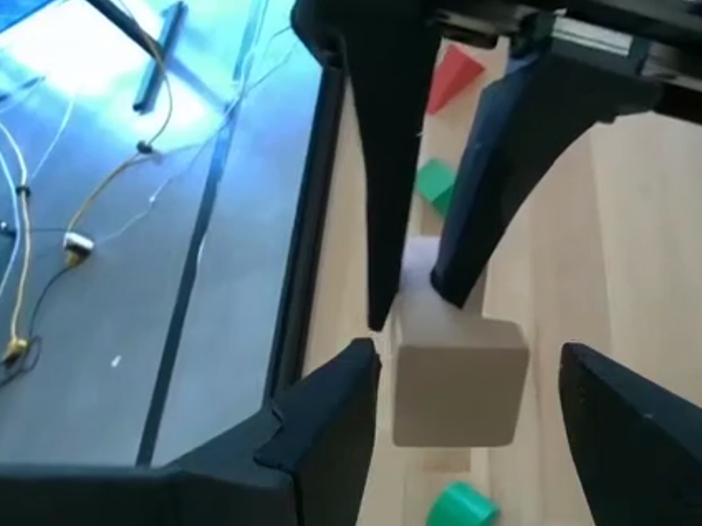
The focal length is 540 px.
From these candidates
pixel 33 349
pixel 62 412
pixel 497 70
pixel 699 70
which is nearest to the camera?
pixel 699 70

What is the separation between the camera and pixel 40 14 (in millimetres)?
4458

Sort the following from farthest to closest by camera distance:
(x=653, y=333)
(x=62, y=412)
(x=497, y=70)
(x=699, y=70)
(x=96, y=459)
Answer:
1. (x=62, y=412)
2. (x=96, y=459)
3. (x=497, y=70)
4. (x=653, y=333)
5. (x=699, y=70)

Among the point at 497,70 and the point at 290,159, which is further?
the point at 290,159

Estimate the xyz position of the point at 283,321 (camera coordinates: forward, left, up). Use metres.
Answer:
(0.465, 0.055, -0.050)

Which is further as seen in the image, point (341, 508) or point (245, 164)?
point (245, 164)

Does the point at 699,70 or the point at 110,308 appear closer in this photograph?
the point at 699,70

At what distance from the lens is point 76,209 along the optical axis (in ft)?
9.36

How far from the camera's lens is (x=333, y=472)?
0.237 ft

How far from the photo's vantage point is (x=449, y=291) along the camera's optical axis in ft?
0.45

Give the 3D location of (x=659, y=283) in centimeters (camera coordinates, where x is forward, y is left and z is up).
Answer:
(31.6, -19.5, -1.3)

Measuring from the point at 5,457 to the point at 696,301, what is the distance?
2494mm

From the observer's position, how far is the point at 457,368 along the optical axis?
0.410ft

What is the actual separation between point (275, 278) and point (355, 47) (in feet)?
5.61

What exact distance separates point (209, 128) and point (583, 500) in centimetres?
250.1

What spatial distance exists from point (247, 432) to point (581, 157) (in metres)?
0.38

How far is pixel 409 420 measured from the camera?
137 mm

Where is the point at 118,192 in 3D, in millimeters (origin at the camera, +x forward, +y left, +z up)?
(2715, 1092, 333)

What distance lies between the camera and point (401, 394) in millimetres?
132

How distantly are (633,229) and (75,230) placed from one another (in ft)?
9.30

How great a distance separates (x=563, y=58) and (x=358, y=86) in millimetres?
46

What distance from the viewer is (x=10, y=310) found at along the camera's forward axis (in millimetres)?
2710

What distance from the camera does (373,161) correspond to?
0.13 m
